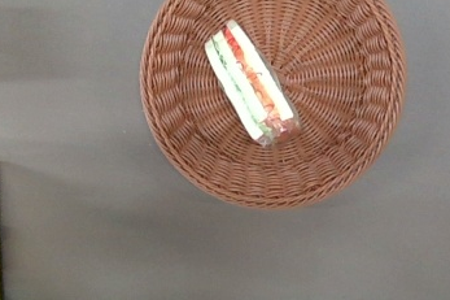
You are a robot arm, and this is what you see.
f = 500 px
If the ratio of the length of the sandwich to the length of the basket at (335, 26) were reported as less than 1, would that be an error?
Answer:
No
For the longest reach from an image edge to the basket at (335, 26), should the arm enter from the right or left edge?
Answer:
Left
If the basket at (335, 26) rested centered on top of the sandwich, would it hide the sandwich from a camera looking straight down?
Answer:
Yes
